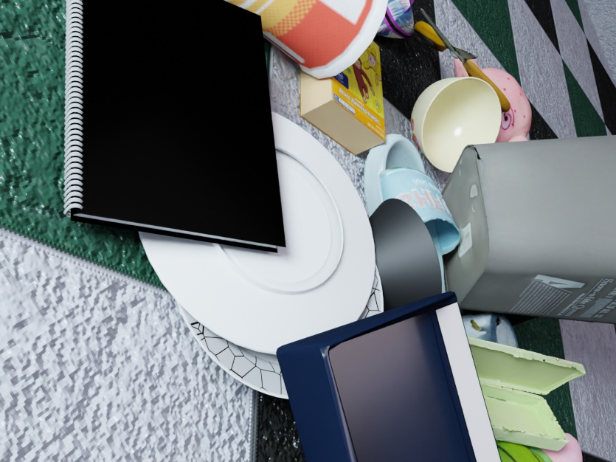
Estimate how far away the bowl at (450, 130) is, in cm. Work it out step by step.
Opposite edges: (451, 77), (451, 172)
Actual size ≈ 11.9 cm
Size in pixels = 172 - 77 = 95 px
Focal length ≈ 680 px
Distance from the camera = focal length * actual size / size in pixels = 680 * 11.9 / 95 = 85.2 cm
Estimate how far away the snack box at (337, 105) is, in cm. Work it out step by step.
Opposite edges: (371, 43), (371, 149)
Actual size ≈ 11.0 cm
Size in pixels = 149 - 43 = 106 px
Distance from the camera = focal length * actual size / size in pixels = 680 * 11.0 / 106 = 70.6 cm
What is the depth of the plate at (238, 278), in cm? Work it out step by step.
Opposite edges: (191, 315), (348, 176)
Actual size ≈ 16.0 cm
Size in pixels = sqrt((348 - 191)^2 + (315 - 176)^2) = 210 px
Distance from the camera = focal length * actual size / size in pixels = 680 * 16.0 / 210 = 51.8 cm
